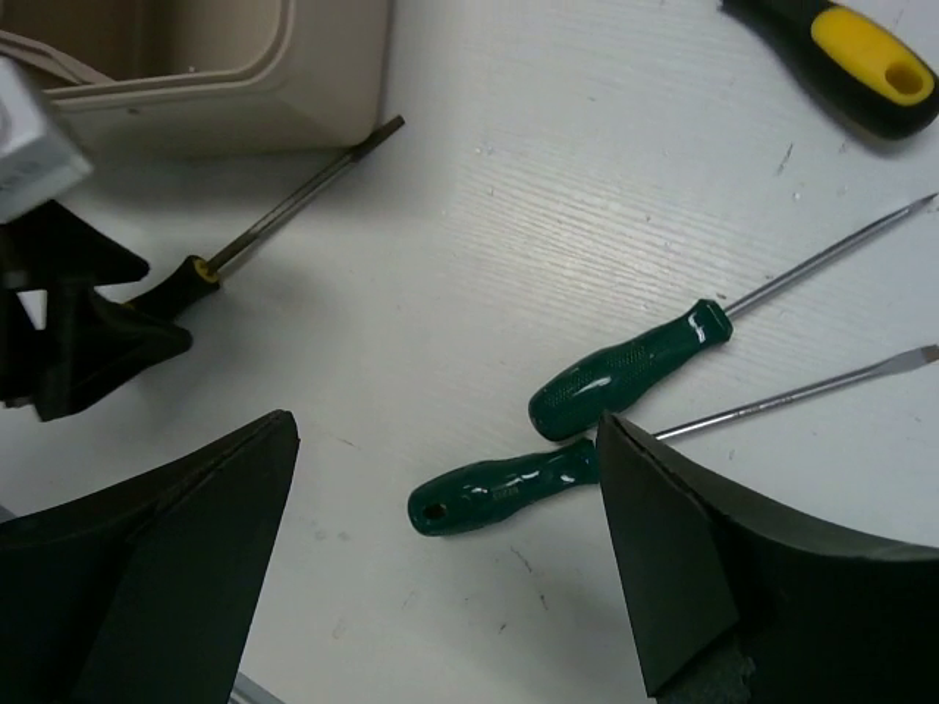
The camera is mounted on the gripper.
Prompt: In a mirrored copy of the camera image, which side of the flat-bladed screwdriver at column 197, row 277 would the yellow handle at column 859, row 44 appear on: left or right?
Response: left

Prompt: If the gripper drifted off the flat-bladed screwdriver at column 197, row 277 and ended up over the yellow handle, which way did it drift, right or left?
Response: right

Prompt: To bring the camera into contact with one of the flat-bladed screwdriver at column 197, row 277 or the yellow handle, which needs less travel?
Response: the yellow handle

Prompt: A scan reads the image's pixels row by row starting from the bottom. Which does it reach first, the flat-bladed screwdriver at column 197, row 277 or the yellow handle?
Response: the flat-bladed screwdriver

